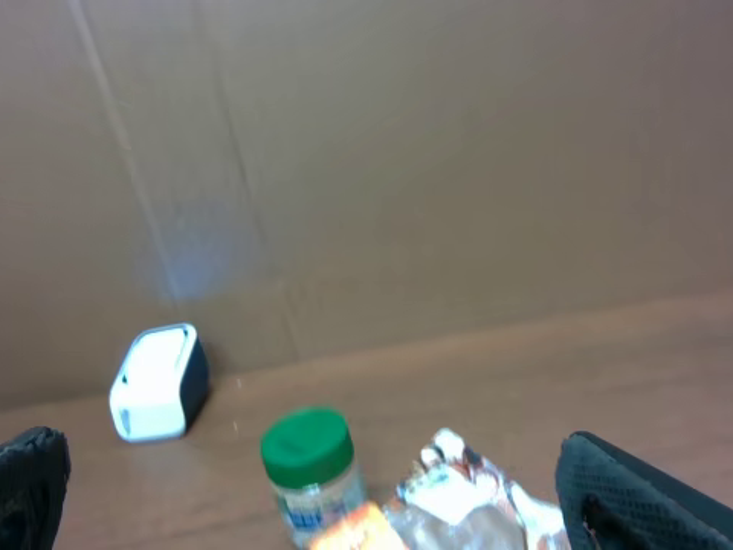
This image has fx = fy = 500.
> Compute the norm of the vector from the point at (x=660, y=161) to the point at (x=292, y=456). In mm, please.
approx 504 mm
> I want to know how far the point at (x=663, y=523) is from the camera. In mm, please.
Approximately 70 mm.
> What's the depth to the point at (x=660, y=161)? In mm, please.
568 mm from the camera.
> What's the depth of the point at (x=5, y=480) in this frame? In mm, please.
The depth is 68 mm.
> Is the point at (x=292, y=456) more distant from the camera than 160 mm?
Yep.
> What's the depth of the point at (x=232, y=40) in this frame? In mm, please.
543 mm or so.
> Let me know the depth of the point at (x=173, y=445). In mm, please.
533 mm from the camera.
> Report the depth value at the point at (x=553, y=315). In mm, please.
It's 628 mm away.
